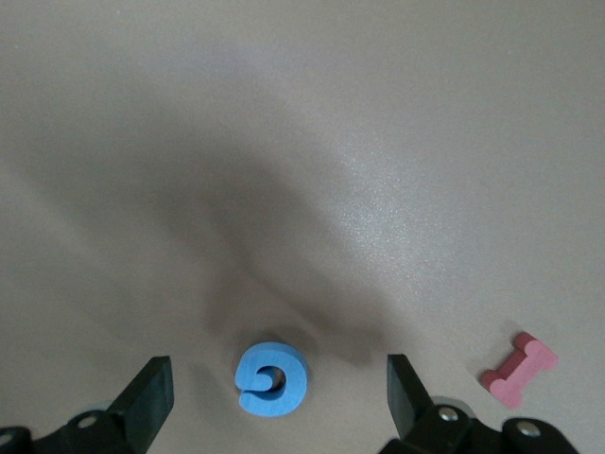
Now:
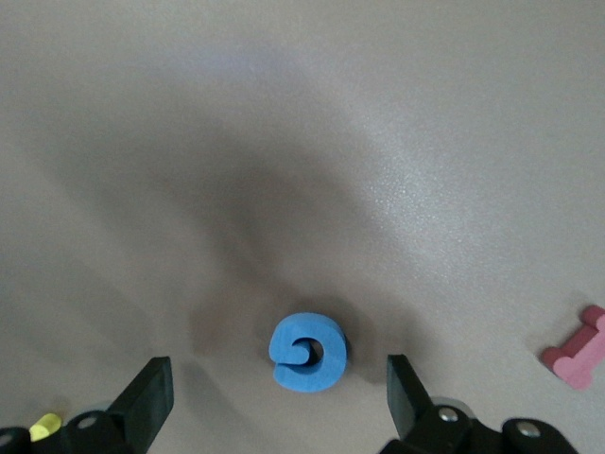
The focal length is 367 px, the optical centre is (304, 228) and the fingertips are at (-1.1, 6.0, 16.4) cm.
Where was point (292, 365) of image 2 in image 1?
[256, 392]
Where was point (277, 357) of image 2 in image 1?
[242, 384]
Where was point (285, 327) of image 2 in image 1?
[250, 357]
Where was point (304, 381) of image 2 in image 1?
[268, 406]
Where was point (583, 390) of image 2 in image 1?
[516, 408]
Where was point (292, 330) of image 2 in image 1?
[257, 359]
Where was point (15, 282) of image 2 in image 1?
out of view
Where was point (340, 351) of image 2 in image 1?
[301, 377]
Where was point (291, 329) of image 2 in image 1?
[256, 358]
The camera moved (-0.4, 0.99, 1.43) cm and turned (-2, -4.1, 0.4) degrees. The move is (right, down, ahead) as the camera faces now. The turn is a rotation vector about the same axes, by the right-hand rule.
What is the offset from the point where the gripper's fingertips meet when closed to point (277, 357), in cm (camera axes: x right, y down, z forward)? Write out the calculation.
Same point in image 1: (242, 384)
Lens distortion: small
Without the rotation = (242, 384) rotated by (2, 4.1, -0.4) degrees = (270, 368)
Parallax in y = 368 - 357 = 11 px
Pixels from centre = 368 - 228 = 140 px
Depth = (focal length * move down - pixels from centre * move ahead) / parallax = (367 * 0.99 - 140 * 1.43) / 11 = (363.33 - 200.2) / 11 = 163.13 / 11 = 14.8 cm
Right of the camera = (x - centre x) * depth / focal length = (277 - 304) * 14.8 / 367 = -1.1 cm
Down from the camera = (y - centre y) * depth / focal length = (357 - 228) * 14.8 / 367 = 5.2 cm
Offset = (right, down, depth) - fingertips = (-1.1, 5.2, 14.8) - (-1.1, 6.0, 16.4) = (0.0, -0.8, -1.6) cm
If I closed now, would that point be between the fingertips? yes
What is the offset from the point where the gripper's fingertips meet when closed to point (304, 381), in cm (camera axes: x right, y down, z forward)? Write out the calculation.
Same point in image 1: (268, 406)
Lens distortion: small
Without the rotation = (268, 406) rotated by (2, 4.1, -0.4) degrees = (296, 390)
Parallax in y = 390 - 381 = 9 px, too small to triangulate
Depth by eye ≈ 14.6 cm
Right of the camera = (x - centre x) * depth / focal length = (304 - 304) * 14.6 / 367 = 0.0 cm
Down from the camera = (y - centre y) * depth / focal length = (381 - 228) * 14.6 / 367 = 6.1 cm
Offset = (right, down, depth) - fingertips = (0.0, 6.1, 14.6) - (-1.1, 6.0, 16.4) = (1.1, 0.1, -1.8) cm
If I closed now, would that point be between the fingertips? yes
